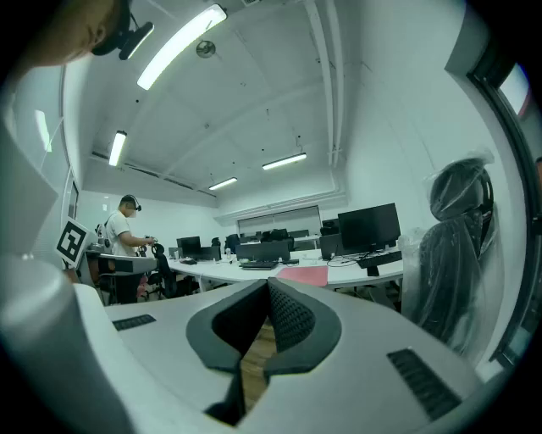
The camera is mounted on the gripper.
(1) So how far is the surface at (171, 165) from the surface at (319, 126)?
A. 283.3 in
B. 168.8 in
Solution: B.
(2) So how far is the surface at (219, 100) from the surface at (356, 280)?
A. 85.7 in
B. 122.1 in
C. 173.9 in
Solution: B.
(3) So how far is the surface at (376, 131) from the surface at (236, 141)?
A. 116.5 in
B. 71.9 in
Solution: A.
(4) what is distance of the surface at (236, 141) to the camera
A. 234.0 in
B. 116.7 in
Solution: B.
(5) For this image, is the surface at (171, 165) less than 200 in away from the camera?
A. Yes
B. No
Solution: A.
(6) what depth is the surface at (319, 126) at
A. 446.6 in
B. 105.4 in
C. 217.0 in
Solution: B.
